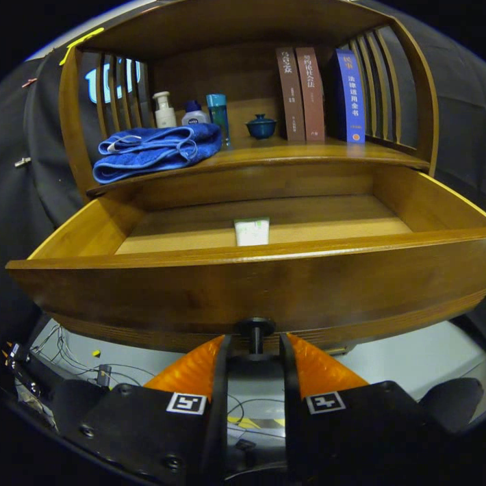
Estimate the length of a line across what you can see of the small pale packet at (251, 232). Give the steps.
Physical size ≈ 4.7 cm
Edge pixels: (234, 233), (269, 231)
Apparent size = √((269 − 234)² + (233 − 231)²) = 35 px
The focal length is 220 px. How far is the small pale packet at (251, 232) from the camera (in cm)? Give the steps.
Distance = focal length × physical size ÷ apparent size = 220 × 4.7 ÷ 35 = 29.5 cm
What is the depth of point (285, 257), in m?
0.11
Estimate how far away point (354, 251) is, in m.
0.11
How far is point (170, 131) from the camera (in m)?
0.26
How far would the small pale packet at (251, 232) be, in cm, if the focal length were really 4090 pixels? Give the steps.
Distance = focal length × physical size ÷ apparent size = 4090 × 4.7 ÷ 35 = 549.2 cm
